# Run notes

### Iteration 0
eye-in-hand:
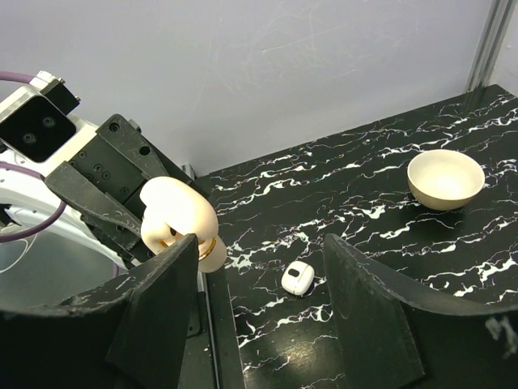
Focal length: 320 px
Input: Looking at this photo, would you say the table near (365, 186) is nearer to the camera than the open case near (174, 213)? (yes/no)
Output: No

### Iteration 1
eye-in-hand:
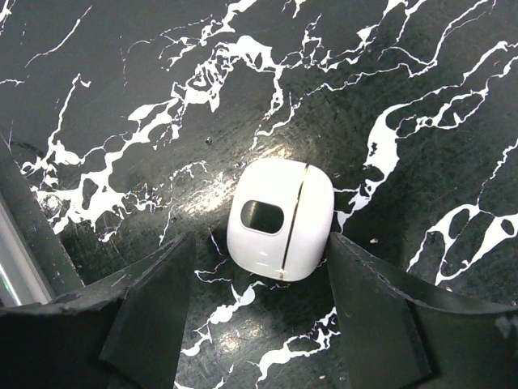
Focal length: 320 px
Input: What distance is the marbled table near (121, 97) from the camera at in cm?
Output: 17.6 centimeters
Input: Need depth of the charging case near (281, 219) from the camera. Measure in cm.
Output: 13.4 centimeters
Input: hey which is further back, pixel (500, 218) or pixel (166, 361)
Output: Pixel (500, 218)
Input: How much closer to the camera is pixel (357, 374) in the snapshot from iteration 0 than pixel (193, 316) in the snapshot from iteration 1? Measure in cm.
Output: 7.2 centimeters
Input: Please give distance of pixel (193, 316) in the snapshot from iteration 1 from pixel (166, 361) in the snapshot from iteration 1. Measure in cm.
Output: 6.1 centimeters
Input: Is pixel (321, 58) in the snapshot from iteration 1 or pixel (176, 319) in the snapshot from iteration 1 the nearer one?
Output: Pixel (176, 319) in the snapshot from iteration 1
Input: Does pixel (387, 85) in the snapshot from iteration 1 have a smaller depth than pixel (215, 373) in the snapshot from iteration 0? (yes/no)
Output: Yes
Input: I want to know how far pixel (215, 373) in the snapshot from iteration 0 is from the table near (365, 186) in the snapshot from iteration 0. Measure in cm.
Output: 41.8 centimeters
